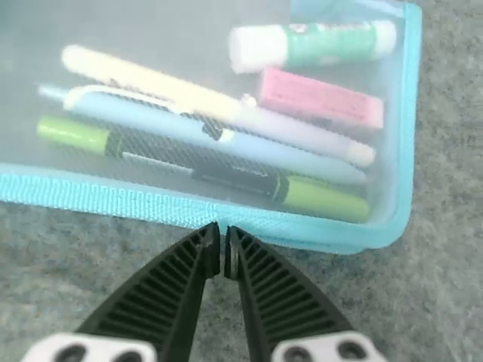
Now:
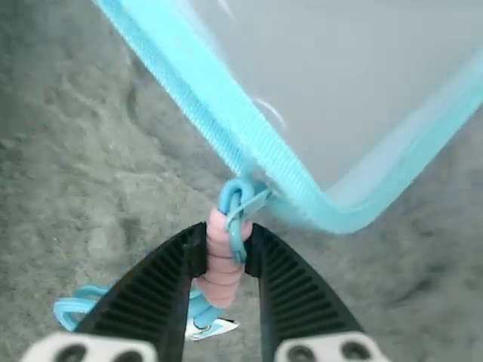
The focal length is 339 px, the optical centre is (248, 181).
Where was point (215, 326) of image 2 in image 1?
out of view
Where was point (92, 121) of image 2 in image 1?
out of view
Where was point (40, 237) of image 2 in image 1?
out of view
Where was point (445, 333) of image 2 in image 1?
out of view
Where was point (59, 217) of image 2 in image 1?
out of view
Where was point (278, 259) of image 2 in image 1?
on the gripper
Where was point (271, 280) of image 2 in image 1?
on the gripper
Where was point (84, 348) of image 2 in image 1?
on the gripper
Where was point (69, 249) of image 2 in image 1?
out of view
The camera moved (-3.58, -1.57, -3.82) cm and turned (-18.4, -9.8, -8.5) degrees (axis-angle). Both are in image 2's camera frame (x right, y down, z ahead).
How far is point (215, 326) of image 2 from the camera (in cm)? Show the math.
Same point in image 1: out of view, so can't triangulate
Depth by eye ~ 19.2 cm
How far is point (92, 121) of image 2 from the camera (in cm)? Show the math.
Same point in image 1: out of view, so can't triangulate
Depth by eye ~ 17.8 cm
